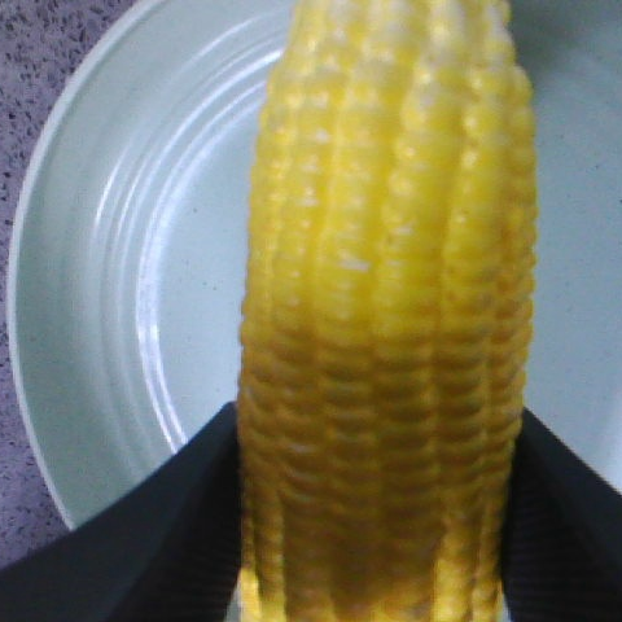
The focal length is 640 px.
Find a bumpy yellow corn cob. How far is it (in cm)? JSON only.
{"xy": [385, 333], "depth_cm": 8.5}
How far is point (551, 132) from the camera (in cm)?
14.0
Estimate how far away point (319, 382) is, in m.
0.088
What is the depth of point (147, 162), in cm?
16.9
